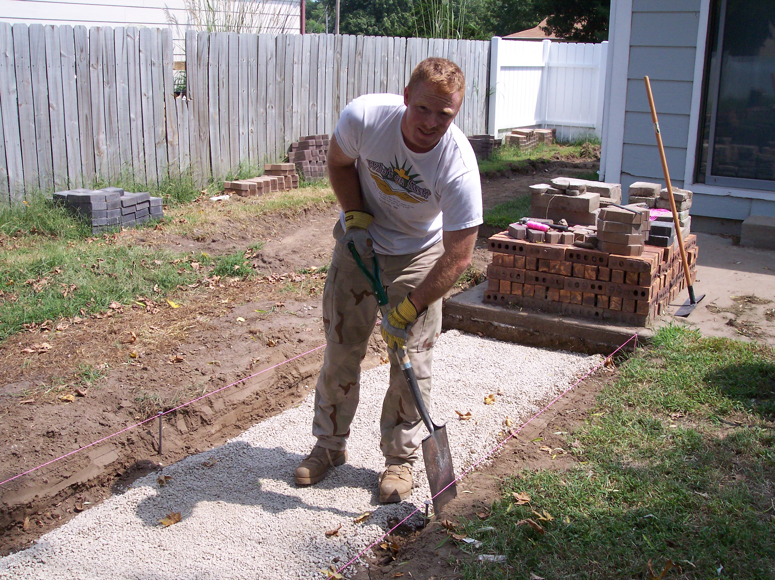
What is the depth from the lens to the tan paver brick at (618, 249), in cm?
505.9
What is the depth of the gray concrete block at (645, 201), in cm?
616.4
